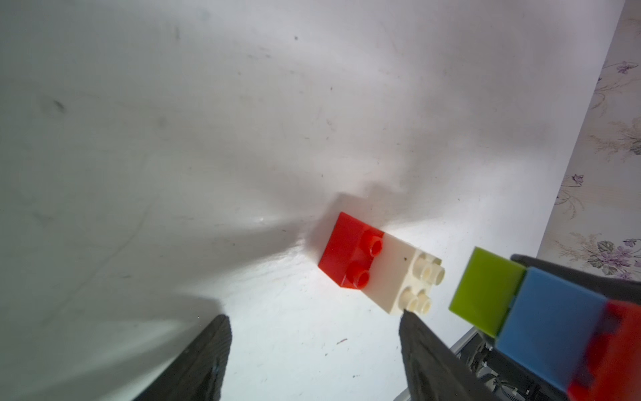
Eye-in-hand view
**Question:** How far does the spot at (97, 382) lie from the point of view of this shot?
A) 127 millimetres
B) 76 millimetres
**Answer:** B

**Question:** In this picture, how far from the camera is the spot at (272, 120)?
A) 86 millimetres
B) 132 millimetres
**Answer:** A

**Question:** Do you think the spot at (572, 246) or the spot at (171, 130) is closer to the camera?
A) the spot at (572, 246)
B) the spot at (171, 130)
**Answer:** B

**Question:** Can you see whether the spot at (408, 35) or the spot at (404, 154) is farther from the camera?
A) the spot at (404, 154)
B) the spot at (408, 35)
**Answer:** A

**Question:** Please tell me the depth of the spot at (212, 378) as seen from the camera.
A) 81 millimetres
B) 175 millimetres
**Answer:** A

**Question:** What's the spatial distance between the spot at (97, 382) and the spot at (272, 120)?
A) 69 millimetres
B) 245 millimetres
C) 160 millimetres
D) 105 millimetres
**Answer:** D

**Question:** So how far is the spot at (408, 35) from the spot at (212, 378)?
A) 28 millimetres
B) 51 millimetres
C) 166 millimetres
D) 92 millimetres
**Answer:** C

